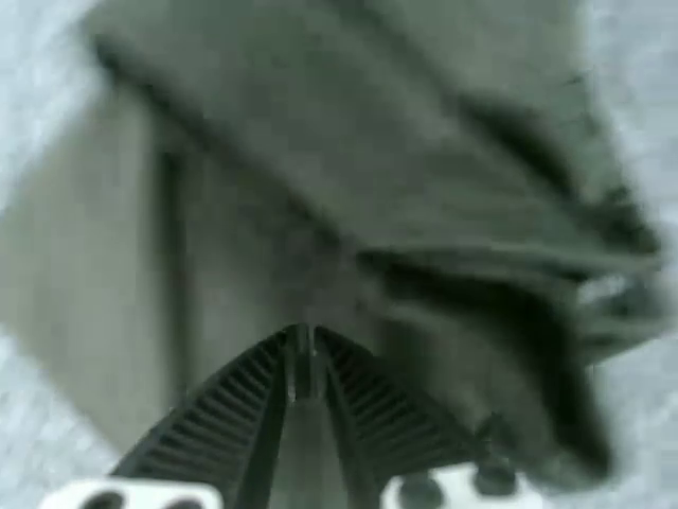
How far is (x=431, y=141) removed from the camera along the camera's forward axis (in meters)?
0.124

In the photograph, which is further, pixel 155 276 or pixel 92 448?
pixel 92 448

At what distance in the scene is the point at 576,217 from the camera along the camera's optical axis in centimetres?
12.8

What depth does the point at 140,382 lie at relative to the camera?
150 millimetres

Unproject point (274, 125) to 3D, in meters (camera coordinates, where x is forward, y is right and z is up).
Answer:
(0.125, -0.016, 0.034)

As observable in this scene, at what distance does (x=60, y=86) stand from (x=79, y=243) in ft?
0.161

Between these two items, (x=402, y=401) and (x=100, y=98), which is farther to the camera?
(x=100, y=98)

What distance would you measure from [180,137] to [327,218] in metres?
0.046

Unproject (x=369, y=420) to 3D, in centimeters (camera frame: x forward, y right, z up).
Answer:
(9.4, 0.6, -3.2)

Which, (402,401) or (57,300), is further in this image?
(57,300)

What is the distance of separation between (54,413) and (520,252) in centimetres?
16.3

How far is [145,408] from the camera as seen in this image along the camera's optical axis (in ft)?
0.499

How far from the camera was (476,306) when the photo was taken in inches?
5.31

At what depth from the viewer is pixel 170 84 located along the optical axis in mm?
125

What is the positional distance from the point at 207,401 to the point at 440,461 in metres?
0.047

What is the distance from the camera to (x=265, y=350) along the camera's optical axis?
4.63 inches

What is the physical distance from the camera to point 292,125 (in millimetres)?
125

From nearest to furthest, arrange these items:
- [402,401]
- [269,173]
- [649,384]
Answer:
[402,401]
[269,173]
[649,384]

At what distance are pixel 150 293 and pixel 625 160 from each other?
148 millimetres

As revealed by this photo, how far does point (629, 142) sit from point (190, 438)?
0.144 metres

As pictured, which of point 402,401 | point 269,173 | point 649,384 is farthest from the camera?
point 649,384

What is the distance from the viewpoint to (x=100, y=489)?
73 millimetres

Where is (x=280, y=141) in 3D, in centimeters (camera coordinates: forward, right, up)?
(12.6, -1.5, 3.0)
